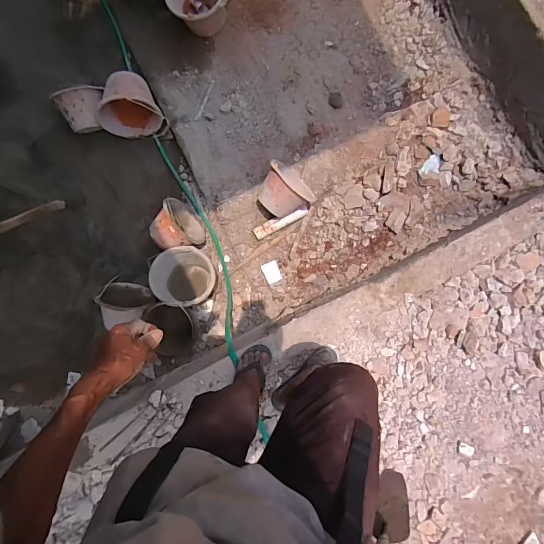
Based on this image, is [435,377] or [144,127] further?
[144,127]

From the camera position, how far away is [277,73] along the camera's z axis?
1696mm

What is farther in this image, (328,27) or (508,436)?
(328,27)

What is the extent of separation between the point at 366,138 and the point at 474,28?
0.629 metres

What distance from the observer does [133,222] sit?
5.758 feet

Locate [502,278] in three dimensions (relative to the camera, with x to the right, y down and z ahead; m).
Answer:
(0.824, 0.023, 1.279)

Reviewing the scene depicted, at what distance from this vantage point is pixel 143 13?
1.780 meters

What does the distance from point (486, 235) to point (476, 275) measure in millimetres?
144

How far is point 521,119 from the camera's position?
154.6cm

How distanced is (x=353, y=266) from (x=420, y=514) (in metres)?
0.966

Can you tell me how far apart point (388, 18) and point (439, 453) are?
1859 mm

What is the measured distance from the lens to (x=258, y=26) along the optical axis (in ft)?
5.576

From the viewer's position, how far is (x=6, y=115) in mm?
1754

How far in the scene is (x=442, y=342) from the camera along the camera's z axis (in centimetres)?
126.3

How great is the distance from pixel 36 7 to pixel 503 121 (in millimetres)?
2317

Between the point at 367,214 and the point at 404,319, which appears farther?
the point at 367,214

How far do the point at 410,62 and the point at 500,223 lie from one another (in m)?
0.906

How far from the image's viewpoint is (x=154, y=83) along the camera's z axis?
1.762 m

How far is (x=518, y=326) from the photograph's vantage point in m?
1.256

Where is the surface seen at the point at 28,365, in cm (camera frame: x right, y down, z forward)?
(-120.5, 46.3, 176.7)

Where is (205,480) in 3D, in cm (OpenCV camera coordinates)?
(-8.8, 27.5, 47.1)
